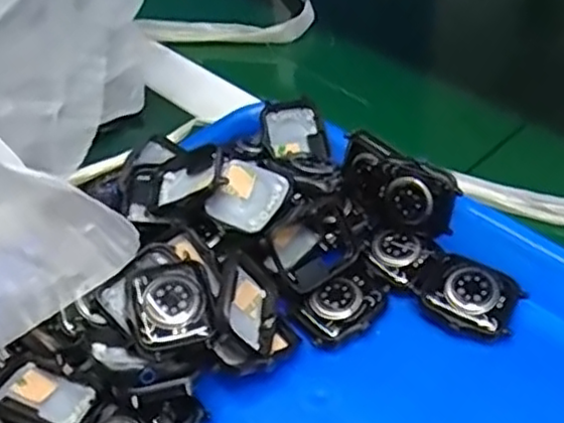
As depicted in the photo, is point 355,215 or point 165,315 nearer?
point 165,315

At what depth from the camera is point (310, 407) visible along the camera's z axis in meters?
0.31

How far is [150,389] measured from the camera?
0.29 meters

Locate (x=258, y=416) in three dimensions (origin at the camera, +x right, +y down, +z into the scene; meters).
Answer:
(-0.010, 0.090, 0.306)

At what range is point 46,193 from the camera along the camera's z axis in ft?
1.39

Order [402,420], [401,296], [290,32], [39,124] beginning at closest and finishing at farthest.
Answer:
[402,420] < [401,296] < [39,124] < [290,32]

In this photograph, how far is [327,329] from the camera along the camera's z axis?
0.33 metres

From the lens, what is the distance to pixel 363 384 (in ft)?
1.03

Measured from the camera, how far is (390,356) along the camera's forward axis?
1.055ft

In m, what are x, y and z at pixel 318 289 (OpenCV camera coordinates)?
(0.018, 0.038, 0.338)

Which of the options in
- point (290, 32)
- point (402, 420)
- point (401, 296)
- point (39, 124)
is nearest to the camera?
point (402, 420)

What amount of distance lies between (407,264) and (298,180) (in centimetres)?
6.9

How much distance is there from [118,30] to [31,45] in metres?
0.07

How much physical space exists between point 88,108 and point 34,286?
14.8cm

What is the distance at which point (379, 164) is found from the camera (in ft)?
1.17

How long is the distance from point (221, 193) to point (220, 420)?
0.368 ft

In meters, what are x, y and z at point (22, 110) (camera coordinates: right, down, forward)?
(-0.152, -0.059, 0.414)

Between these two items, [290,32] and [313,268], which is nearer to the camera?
[313,268]

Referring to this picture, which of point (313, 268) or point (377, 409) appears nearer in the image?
point (377, 409)

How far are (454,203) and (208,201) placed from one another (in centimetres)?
12.4

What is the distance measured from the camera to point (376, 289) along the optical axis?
1.119ft

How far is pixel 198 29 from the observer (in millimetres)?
554

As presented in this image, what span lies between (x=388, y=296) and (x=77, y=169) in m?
0.20
